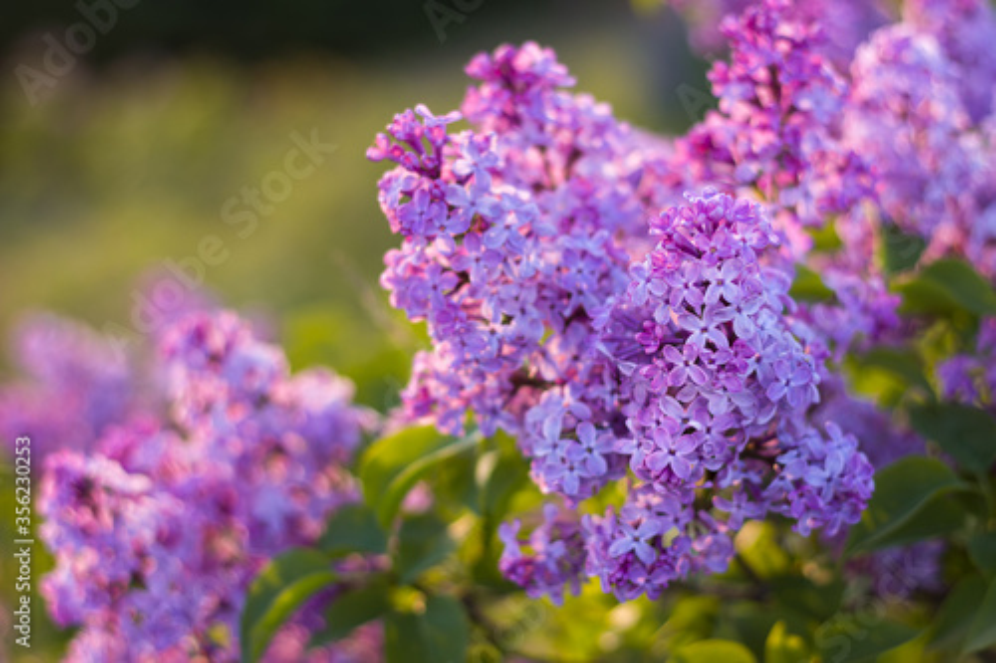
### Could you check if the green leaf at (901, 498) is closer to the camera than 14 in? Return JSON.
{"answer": false}

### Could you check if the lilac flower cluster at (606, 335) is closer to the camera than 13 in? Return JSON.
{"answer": false}

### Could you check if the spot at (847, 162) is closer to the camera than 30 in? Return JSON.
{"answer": true}

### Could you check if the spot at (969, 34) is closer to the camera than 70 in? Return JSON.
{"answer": true}

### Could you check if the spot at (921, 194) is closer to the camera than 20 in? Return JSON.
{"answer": false}

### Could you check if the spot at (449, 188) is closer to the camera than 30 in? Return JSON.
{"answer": true}

